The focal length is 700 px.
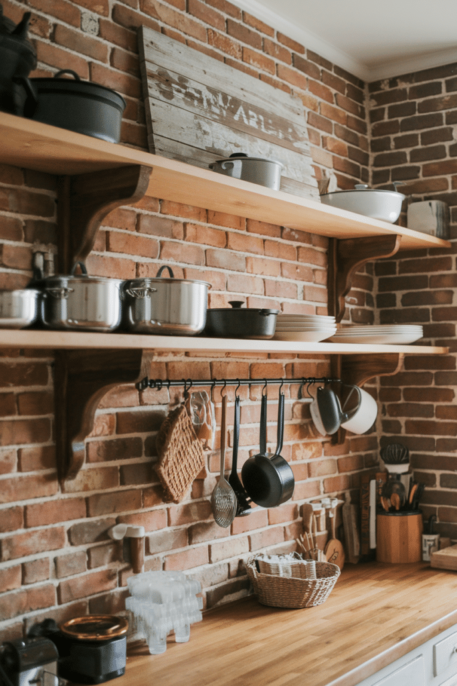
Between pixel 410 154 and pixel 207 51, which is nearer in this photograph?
pixel 207 51

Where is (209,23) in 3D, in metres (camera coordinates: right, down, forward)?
(-0.06, -1.05, 2.30)

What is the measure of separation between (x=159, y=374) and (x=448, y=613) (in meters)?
1.17

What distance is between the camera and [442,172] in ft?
9.81

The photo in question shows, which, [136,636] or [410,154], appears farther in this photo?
[410,154]

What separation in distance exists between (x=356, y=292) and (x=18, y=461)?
5.87 ft

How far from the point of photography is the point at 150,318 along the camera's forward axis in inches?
64.1

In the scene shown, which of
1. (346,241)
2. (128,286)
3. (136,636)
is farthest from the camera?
(346,241)

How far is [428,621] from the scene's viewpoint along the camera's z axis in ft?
6.88

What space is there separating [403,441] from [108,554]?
1.59m

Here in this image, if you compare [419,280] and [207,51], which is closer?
[207,51]

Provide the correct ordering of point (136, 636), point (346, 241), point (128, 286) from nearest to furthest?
point (128, 286)
point (136, 636)
point (346, 241)

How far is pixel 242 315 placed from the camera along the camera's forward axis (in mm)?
1879

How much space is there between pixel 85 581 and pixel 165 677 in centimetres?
33

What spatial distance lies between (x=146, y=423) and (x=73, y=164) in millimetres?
777

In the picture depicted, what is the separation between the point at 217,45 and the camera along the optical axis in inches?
91.7

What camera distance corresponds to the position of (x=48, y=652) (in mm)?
1571

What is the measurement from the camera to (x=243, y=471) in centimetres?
232

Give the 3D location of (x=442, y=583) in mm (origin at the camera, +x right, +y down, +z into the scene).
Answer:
(771, 864, 2516)

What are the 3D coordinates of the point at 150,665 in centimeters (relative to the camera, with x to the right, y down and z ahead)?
(-20, 82, 178)

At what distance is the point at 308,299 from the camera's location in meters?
2.70

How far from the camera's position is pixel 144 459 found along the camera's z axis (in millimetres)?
2033

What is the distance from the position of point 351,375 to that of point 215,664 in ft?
4.44
